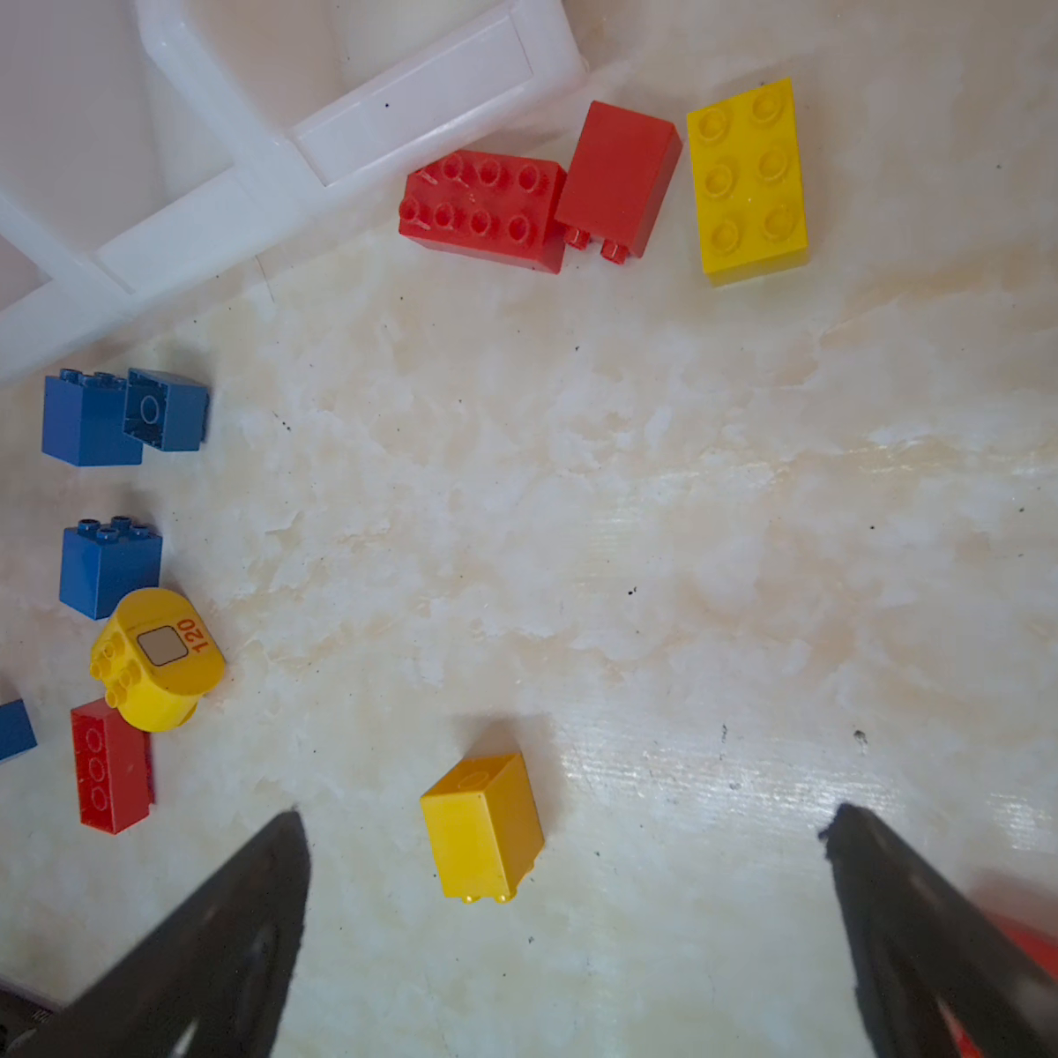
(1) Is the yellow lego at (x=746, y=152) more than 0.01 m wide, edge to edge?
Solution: yes
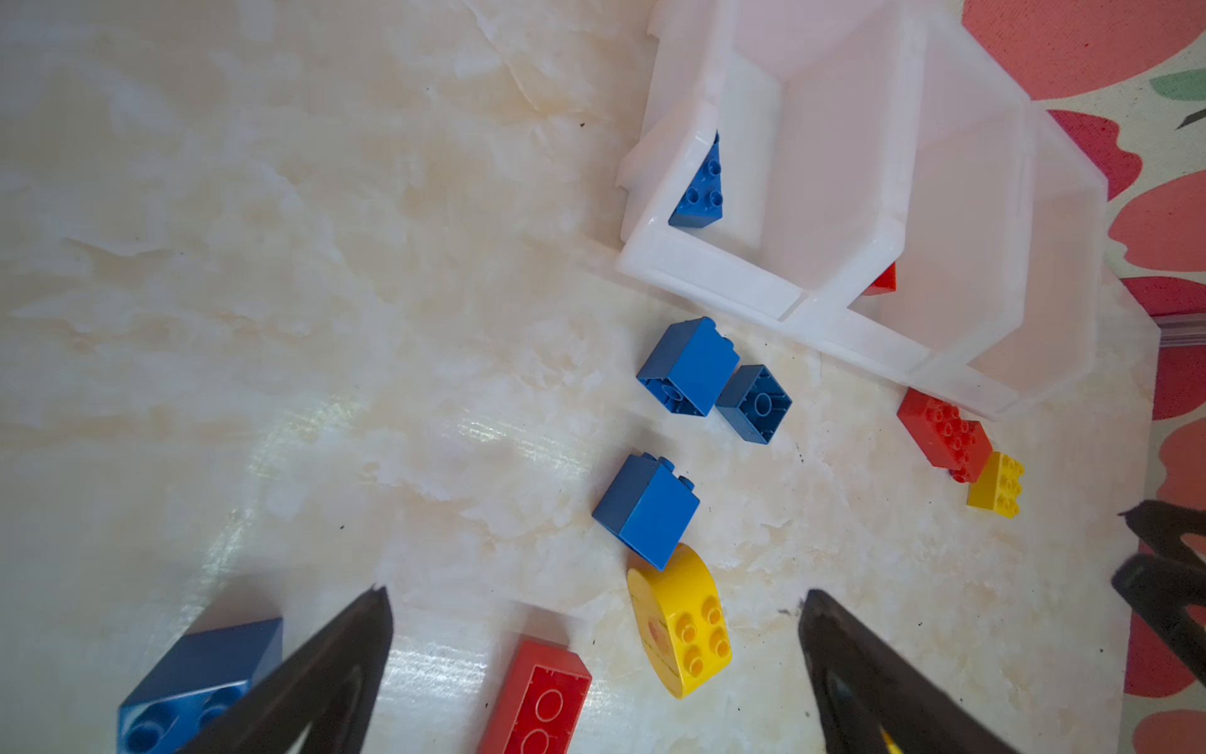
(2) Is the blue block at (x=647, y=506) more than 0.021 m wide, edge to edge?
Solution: yes
